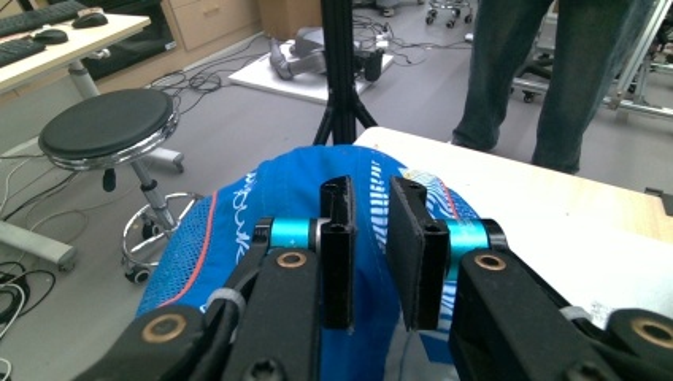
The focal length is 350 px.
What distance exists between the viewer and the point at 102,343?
3.311 feet

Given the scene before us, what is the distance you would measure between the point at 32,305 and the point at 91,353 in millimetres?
321

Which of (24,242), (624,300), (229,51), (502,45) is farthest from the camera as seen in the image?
(229,51)

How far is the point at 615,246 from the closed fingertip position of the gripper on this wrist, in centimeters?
43.2

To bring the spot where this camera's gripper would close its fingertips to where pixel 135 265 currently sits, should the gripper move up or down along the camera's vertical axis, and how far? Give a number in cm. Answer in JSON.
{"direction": "down", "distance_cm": 23.9}

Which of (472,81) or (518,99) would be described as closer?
(472,81)

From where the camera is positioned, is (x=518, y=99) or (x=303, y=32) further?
(x=303, y=32)

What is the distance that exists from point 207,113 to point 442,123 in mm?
1291

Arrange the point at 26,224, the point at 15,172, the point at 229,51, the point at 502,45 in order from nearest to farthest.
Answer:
the point at 502,45
the point at 26,224
the point at 15,172
the point at 229,51

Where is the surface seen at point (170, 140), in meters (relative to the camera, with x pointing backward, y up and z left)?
(-1.772, 0.257, 0.858)

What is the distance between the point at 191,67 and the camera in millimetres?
2439

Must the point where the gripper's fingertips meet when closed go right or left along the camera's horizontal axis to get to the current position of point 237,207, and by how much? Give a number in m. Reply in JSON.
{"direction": "left", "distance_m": 0.052}

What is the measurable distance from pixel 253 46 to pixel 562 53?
221.4 centimetres

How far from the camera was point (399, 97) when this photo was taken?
1.98 meters

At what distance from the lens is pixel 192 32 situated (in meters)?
2.42

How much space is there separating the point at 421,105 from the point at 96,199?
165.1 centimetres

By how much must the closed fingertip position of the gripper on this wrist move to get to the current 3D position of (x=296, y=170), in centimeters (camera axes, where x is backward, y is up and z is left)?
(-4.6, 1.6, 2.8)

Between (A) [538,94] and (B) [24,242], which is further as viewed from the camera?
(A) [538,94]

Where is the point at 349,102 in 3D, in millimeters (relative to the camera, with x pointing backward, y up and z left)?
(-1284, 327, -49)

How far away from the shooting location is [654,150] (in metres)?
1.50

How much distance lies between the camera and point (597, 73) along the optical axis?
1.00m

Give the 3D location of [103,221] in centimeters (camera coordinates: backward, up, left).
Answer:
(-137.8, -12.6, 93.8)

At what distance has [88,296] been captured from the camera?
1129mm

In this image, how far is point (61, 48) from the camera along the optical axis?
3.403ft

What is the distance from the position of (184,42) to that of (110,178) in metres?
1.92

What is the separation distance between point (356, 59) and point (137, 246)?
154.9cm

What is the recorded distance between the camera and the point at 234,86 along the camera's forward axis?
2184 millimetres
